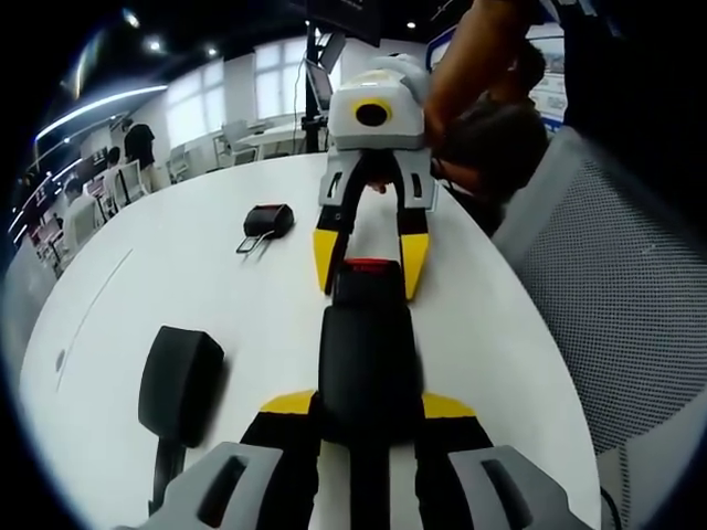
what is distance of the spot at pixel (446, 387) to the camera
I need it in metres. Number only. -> 0.124
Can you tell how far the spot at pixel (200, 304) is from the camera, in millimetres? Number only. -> 170
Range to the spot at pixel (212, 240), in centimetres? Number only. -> 24.9
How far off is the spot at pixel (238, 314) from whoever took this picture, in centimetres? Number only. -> 16.4
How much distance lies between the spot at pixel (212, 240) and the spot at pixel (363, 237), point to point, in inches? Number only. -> 7.6
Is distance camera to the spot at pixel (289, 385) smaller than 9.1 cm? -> No.
